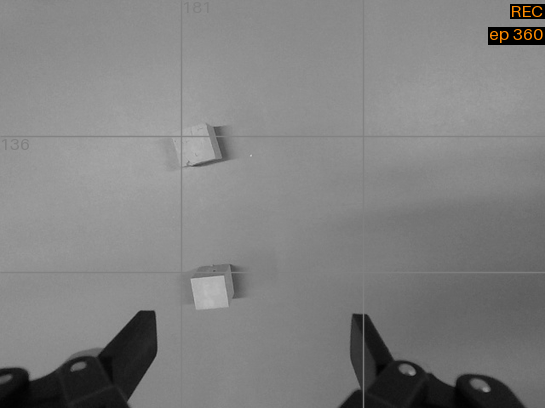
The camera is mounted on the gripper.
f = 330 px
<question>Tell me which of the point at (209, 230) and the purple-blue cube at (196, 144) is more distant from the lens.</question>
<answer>the point at (209, 230)</answer>
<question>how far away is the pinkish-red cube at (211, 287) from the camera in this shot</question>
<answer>Maybe 575 millimetres.</answer>
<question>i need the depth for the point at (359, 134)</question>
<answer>Somewhere near 580 millimetres.</answer>
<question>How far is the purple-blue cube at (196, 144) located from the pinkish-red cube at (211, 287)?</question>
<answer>That's roughly 246 millimetres.</answer>
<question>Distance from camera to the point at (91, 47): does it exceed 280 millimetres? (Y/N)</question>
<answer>Y.</answer>
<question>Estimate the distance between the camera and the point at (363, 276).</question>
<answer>About 621 millimetres.</answer>
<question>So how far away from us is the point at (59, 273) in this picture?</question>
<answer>Depth: 642 millimetres.</answer>
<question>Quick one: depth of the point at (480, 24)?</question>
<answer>About 545 millimetres from the camera.</answer>
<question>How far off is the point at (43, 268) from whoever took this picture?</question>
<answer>641 millimetres.</answer>
